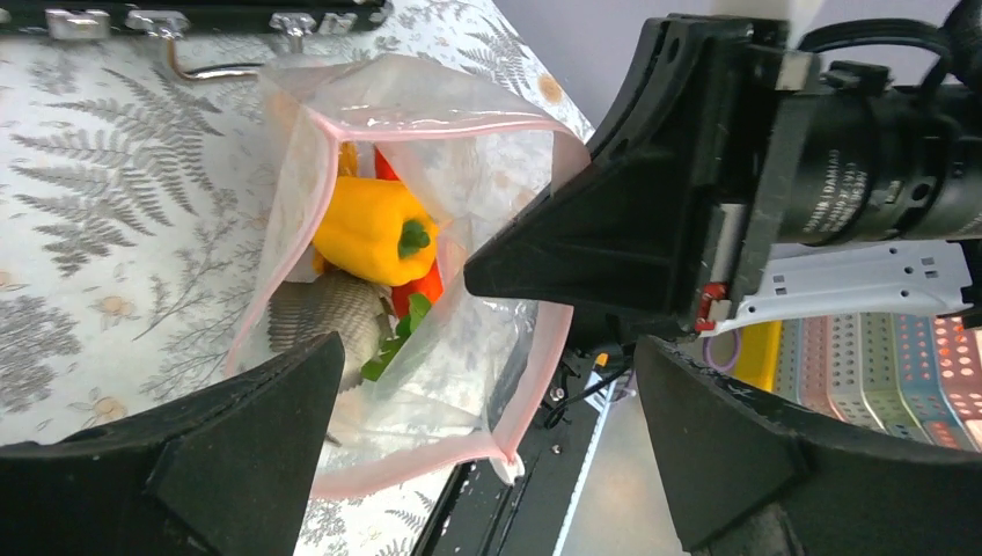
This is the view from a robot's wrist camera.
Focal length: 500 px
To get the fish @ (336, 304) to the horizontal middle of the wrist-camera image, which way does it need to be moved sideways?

Right

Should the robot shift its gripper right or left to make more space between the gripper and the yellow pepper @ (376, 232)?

Right

